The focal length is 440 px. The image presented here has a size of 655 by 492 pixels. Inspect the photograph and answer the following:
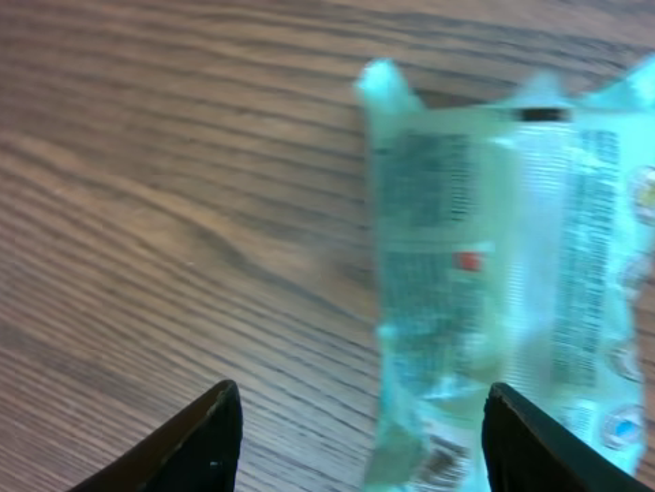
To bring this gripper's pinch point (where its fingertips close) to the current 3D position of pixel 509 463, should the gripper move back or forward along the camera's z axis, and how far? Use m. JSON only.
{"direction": "back", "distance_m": 0.017}

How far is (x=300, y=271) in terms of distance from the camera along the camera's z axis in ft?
0.48

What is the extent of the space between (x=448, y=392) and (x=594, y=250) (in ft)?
0.16

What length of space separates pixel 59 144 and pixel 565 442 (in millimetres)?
175

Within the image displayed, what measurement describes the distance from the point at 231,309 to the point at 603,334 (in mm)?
112

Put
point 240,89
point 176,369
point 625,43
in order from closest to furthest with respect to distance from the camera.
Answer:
point 625,43 → point 240,89 → point 176,369

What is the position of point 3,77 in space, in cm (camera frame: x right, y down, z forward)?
(-11.4, -5.9, 16.3)

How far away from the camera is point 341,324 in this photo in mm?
146

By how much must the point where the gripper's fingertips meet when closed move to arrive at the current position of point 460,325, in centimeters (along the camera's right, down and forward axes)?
(2.5, -1.5, 1.1)

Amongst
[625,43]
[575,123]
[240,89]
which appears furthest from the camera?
[240,89]

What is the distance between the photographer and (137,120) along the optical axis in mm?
153

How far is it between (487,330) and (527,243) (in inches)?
0.88

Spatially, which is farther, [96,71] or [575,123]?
[96,71]

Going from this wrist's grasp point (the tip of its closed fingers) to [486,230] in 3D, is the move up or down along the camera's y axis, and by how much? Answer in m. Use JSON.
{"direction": "up", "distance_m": 0.038}

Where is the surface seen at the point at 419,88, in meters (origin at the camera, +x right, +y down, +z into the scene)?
(0.028, -0.047, 0.130)

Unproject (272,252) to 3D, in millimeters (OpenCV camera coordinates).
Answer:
(-18, 2, 148)

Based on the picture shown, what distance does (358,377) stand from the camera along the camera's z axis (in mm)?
147

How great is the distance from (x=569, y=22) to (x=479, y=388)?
10.3 centimetres

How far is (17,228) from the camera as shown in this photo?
0.562 ft

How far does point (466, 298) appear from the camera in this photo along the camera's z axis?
103mm

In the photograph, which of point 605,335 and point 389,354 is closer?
point 605,335

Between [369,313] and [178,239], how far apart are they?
70 millimetres

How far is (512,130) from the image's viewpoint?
9.5 centimetres

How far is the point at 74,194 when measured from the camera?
0.536 feet

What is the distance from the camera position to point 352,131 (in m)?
0.14

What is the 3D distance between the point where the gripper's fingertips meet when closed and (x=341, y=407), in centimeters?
5.9

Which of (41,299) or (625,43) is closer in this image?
(625,43)
